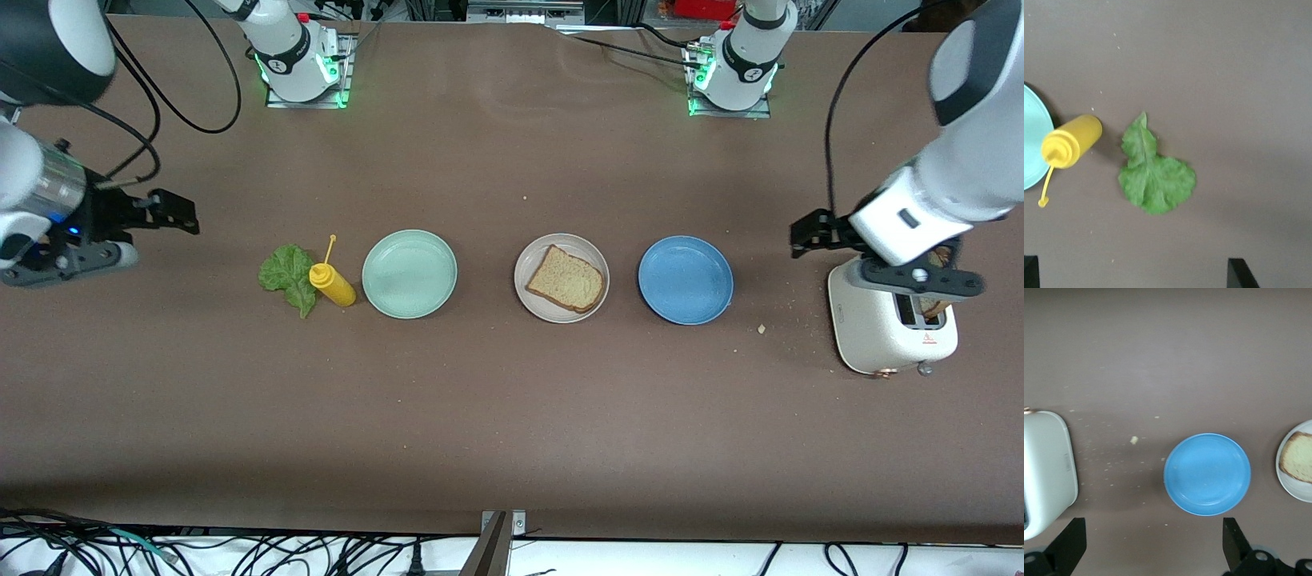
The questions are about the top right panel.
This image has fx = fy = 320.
Projected onto the approach axis, the distance from the fingertips to the lettuce at pixel column 1154, row 174 comes to 36 centimeters.
With respect to the gripper tips, the lateral displacement of the lettuce at pixel column 1154, row 174 is 1 centimeter right.
